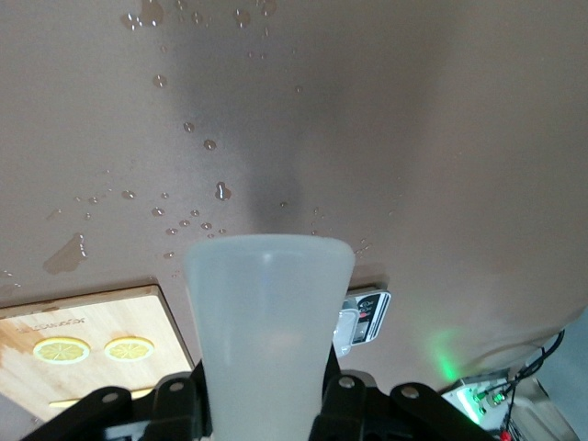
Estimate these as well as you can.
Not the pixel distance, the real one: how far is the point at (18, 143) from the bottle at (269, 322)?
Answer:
The estimated distance from the bottle at (269, 322) to the point at (18, 143) is 259 mm.
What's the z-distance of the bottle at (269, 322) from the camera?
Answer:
Seen from the camera, the bottle at (269, 322) lies at a depth of 130 mm.
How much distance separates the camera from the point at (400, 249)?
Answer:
Measured from the camera, the point at (400, 249) is 466 mm away.
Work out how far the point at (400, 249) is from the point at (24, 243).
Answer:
The segment joining the point at (400, 249) and the point at (24, 243) has a length of 414 mm.
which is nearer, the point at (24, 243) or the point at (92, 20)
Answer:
Of the point at (24, 243) and the point at (92, 20), the one in front from the camera's view is the point at (92, 20).
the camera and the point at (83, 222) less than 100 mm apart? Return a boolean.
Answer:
false
